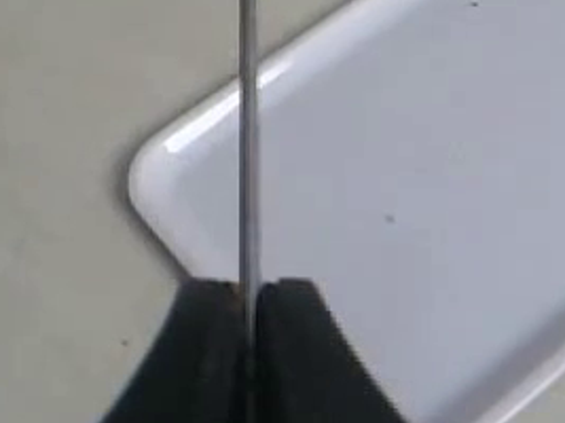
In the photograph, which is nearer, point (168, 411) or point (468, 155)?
point (168, 411)

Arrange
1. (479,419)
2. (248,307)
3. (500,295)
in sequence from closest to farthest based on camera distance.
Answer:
(248,307) → (479,419) → (500,295)

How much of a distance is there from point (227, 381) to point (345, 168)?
1.128 ft

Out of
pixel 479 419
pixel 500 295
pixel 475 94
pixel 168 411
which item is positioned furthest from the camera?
pixel 475 94

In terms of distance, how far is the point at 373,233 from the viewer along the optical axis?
1.360ft

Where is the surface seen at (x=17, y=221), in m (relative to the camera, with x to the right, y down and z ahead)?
(-0.116, 0.004, 0.460)

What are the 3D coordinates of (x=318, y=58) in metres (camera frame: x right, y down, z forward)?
(0.017, -0.070, 0.477)

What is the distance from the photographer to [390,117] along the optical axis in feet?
1.475

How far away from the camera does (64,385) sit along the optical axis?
40.3 centimetres

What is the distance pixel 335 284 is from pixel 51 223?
13.2 centimetres

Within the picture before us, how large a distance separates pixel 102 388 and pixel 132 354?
0.016 m

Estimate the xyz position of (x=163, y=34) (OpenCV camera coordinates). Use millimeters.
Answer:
(-60, -88, 516)

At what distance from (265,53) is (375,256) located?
133 mm

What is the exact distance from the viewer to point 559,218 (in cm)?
40.2

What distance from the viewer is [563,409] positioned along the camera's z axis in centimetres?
35.9

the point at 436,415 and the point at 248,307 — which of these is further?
the point at 436,415

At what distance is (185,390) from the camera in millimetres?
93

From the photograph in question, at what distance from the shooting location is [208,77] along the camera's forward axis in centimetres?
49.0

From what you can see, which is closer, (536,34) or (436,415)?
(436,415)

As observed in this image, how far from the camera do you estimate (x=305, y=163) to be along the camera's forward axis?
1.453 ft

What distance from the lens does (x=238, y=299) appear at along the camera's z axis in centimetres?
11.2

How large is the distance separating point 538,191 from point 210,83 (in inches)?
6.38

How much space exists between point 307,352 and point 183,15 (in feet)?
1.443
